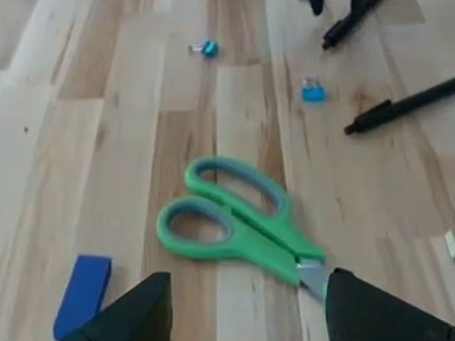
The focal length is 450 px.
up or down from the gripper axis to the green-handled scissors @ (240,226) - Down.
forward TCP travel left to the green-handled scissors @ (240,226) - 149 millimeters.
